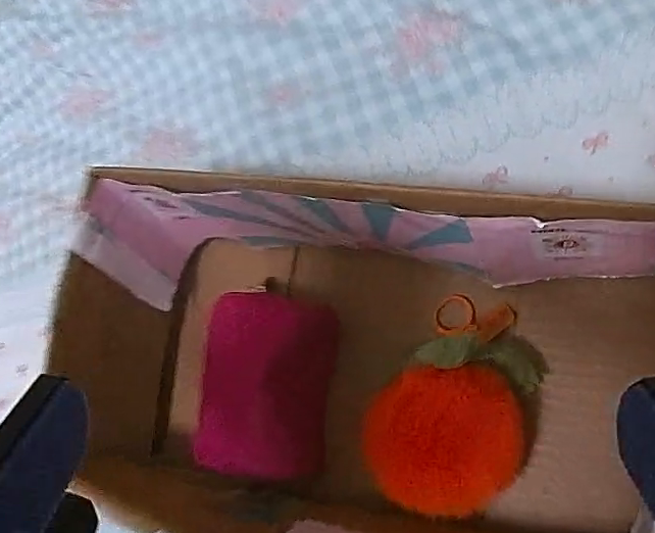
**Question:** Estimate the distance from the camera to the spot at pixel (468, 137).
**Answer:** 34.1 centimeters

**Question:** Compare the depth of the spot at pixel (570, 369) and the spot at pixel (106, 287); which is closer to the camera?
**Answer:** The spot at pixel (570, 369)

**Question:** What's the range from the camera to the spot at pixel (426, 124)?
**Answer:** 35.4 centimeters

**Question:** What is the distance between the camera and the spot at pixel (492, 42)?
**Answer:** 34.4 centimeters

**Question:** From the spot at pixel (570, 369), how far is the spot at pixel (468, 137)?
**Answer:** 13.9 centimeters

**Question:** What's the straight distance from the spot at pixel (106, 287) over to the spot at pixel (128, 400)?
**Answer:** 6.9 centimeters

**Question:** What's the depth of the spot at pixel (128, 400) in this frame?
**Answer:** 35.3 centimeters

